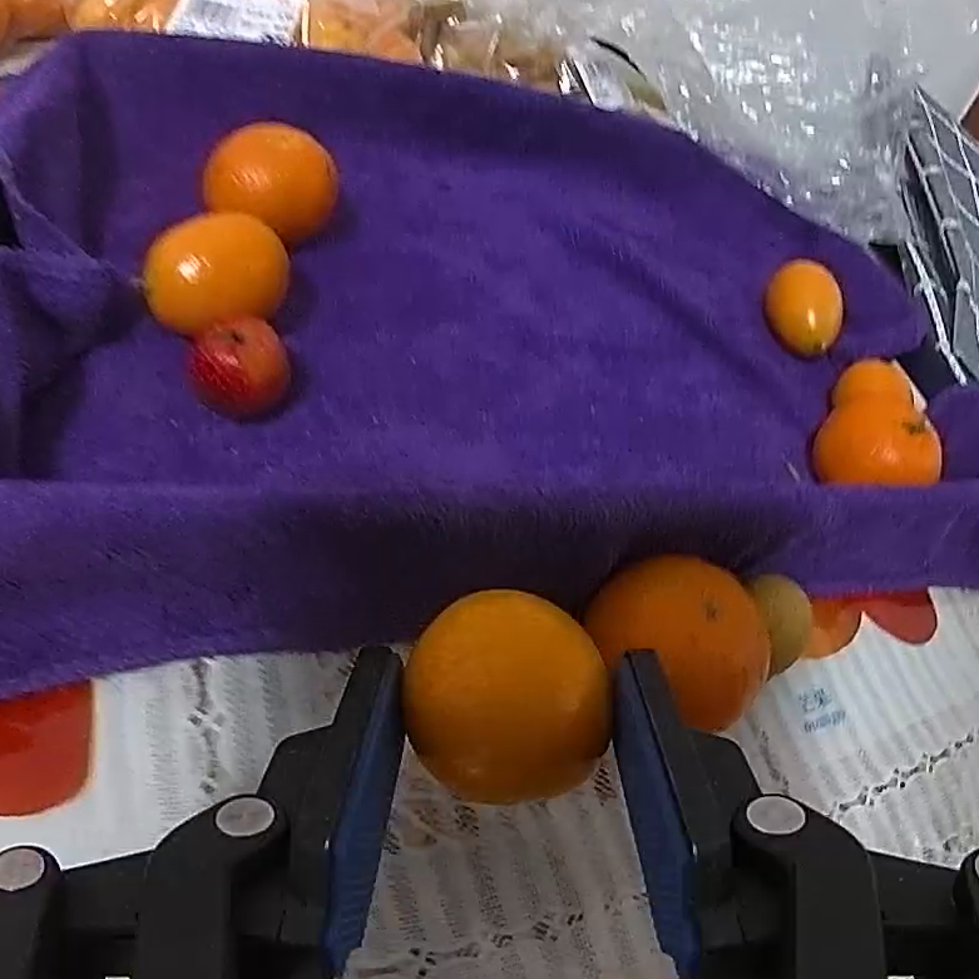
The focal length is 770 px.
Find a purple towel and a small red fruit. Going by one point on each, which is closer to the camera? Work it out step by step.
Purple towel: pixel (543, 381), depth ≈ 22.0 cm
Small red fruit: pixel (237, 365), depth ≈ 16.0 cm
Depths: 16.0 < 22.0
Closer: small red fruit
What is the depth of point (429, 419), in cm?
19.5
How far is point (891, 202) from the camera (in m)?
0.329
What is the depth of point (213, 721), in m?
0.132
